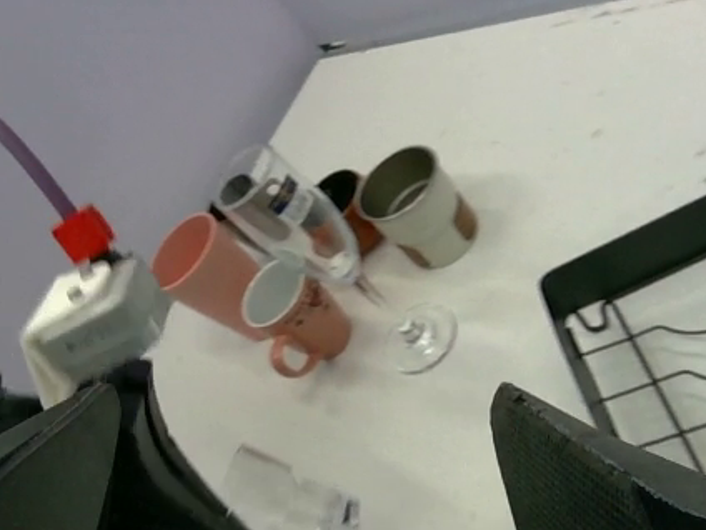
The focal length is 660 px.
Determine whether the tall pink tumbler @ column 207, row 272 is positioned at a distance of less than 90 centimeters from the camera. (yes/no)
yes

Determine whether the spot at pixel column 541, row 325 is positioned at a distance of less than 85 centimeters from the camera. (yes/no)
yes

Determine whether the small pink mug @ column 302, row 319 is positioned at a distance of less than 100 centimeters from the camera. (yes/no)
yes

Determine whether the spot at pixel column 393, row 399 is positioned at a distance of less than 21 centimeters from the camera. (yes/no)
no

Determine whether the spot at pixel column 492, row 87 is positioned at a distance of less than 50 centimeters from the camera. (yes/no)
no

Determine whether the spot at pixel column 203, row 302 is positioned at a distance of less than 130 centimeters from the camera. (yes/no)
yes

